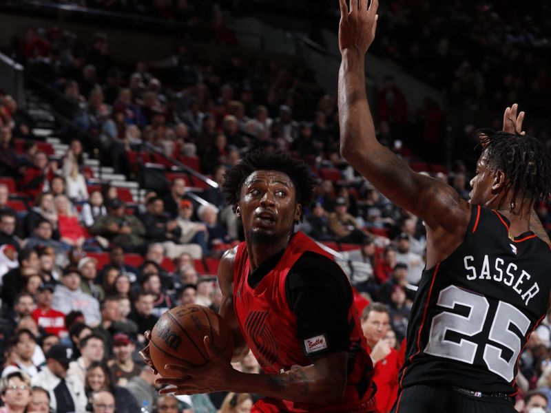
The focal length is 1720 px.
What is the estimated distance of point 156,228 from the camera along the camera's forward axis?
21172mm

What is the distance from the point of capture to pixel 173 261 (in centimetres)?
2041

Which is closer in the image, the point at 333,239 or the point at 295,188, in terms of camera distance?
the point at 295,188

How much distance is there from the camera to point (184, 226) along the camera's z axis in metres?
21.8

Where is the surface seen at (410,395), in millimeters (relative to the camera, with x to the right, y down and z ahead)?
(489, 686, 6242)

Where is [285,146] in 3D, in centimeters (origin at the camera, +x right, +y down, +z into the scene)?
(17, -103, 2948)

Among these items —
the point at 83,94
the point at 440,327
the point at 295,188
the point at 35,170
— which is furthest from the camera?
the point at 83,94

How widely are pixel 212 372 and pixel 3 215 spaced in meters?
12.1

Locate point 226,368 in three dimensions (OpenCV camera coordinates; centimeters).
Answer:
(-18, 59, 627)

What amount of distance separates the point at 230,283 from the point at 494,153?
208 cm

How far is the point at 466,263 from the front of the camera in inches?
241

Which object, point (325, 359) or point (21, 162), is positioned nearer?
point (325, 359)

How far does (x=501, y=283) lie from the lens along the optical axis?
243 inches

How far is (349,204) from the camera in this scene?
2758cm

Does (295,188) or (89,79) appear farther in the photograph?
(89,79)

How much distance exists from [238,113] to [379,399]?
20004 millimetres

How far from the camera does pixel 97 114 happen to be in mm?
26125

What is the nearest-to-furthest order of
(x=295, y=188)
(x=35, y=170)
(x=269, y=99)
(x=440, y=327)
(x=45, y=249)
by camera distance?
(x=440, y=327)
(x=295, y=188)
(x=45, y=249)
(x=35, y=170)
(x=269, y=99)

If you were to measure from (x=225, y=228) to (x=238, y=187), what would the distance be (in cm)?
1477

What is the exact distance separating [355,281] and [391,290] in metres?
1.27

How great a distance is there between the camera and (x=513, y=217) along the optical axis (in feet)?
21.2

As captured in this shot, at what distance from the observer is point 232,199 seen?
8.12 meters

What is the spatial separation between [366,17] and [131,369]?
946cm
